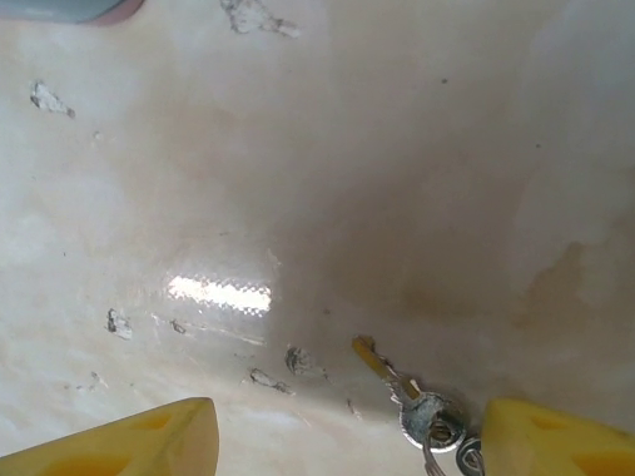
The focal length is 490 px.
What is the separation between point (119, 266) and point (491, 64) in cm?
9.1

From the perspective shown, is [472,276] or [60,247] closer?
[472,276]

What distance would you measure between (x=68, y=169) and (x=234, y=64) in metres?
0.048

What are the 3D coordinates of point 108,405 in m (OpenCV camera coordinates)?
(-0.054, 0.043, 0.130)

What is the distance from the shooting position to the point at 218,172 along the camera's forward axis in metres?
0.104

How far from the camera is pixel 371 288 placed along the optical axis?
0.100 meters

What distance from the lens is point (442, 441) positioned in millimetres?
103

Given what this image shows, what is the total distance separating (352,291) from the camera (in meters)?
0.101

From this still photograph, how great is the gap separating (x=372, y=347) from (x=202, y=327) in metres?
0.040

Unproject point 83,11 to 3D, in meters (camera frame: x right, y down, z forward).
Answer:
(-0.045, -0.043, 0.096)

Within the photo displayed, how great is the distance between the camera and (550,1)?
0.254 ft

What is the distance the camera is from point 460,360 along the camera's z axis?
0.097 m

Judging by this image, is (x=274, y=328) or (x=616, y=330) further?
(x=274, y=328)

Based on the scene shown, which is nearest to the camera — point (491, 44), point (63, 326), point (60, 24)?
point (491, 44)

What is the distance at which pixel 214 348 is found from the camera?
0.377 feet

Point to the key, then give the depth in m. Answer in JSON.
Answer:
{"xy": [412, 410], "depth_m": 0.103}

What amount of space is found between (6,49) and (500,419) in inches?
4.99

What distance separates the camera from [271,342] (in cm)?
11.0
